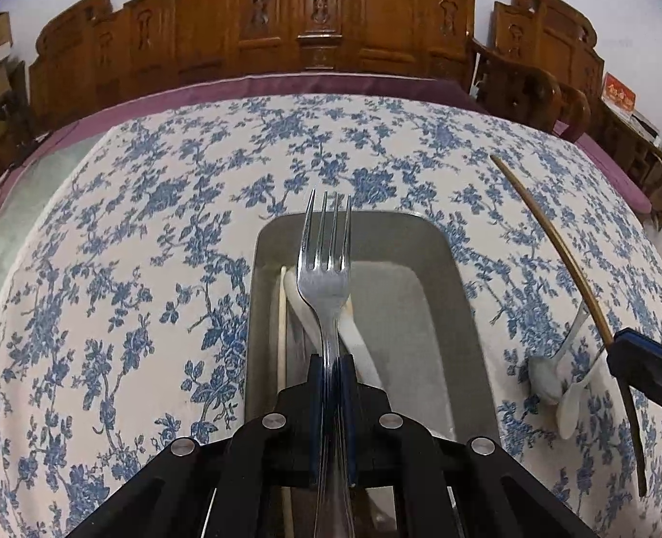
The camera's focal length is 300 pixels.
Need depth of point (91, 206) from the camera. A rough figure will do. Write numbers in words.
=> twenty-nine centimetres
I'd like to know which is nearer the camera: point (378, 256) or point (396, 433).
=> point (396, 433)
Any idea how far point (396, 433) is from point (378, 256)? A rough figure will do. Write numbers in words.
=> seventeen centimetres
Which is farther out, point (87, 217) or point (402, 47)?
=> point (402, 47)
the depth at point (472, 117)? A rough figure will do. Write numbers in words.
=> forty-seven centimetres
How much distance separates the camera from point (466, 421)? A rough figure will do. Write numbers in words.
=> fifteen centimetres
